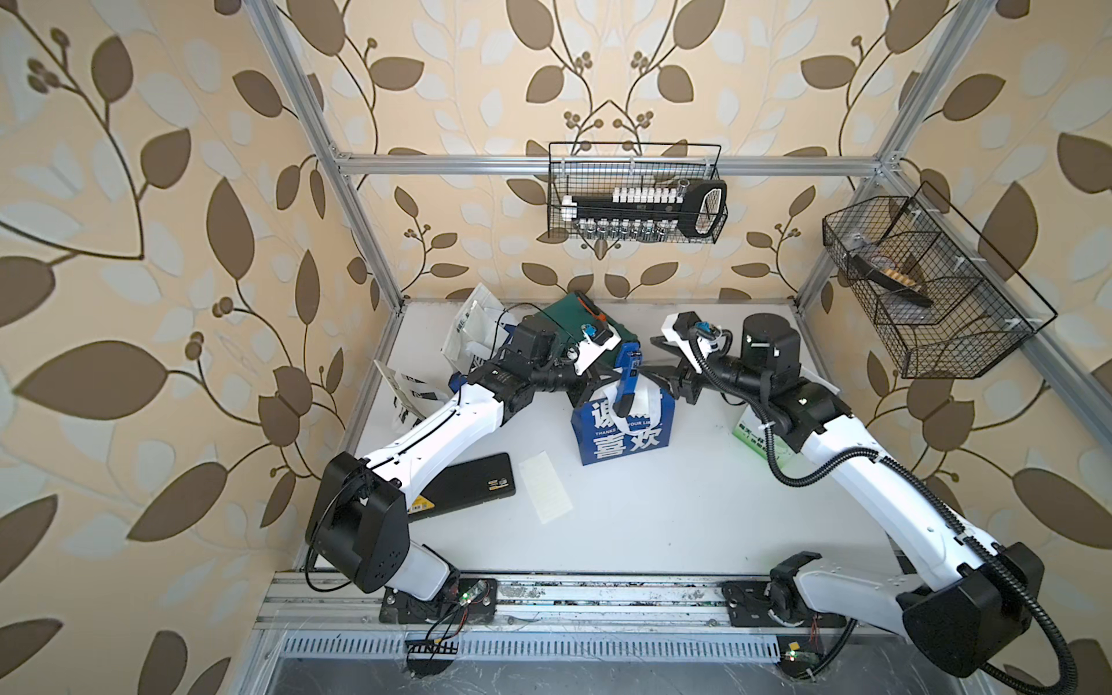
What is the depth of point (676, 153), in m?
0.923
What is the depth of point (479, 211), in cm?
104.2
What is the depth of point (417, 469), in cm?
46.4
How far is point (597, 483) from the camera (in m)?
0.894
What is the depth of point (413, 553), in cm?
54.1
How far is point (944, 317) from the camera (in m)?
0.750
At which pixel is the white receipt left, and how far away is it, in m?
(551, 498), 0.881 m
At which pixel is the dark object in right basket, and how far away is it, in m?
(878, 278), 0.752 m
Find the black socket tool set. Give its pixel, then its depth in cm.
(691, 209), 85.3 cm
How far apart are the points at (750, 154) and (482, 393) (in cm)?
78.6
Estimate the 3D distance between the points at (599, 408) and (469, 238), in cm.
57.2
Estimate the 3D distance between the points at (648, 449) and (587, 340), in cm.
36.3
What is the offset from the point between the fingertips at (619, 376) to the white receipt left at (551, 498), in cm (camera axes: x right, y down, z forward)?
-13.0, 26.1, 10.9
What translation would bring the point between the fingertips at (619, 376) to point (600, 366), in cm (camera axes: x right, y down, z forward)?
-3.8, -2.1, -3.7
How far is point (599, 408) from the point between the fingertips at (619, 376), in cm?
9.4
